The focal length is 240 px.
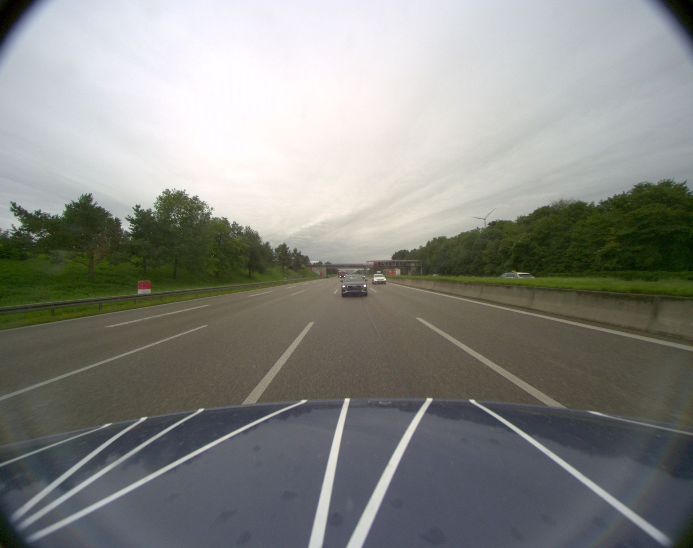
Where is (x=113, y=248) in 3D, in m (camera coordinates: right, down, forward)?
(-22.13, -2.60, 22.93)

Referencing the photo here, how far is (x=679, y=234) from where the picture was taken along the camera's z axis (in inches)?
1187

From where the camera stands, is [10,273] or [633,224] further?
[633,224]

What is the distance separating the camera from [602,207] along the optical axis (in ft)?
132

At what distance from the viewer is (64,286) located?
20193mm

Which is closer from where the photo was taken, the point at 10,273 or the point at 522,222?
the point at 10,273

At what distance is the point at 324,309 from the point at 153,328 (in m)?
6.46

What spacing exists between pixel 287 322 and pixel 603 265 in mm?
46635

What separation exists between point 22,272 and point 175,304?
16115mm

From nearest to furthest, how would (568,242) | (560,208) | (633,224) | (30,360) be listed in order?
(30,360) → (633,224) → (568,242) → (560,208)

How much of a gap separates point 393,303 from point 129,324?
11.6m

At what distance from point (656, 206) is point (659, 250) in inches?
223

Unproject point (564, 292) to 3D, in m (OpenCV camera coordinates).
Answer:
(6.95, 0.51, 7.81)

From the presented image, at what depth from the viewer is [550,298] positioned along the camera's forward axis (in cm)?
814

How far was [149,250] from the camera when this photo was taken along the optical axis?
93.7 feet

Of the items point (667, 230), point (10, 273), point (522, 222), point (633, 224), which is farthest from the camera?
point (522, 222)

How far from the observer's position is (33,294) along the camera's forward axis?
17.5 metres

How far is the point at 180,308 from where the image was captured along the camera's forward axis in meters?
14.1

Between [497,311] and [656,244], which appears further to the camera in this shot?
[656,244]

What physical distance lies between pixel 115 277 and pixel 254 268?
106 ft

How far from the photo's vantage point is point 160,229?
30.1 meters

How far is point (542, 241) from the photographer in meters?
47.7

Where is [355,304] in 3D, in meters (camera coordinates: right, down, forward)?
(0.44, 1.50, 13.08)
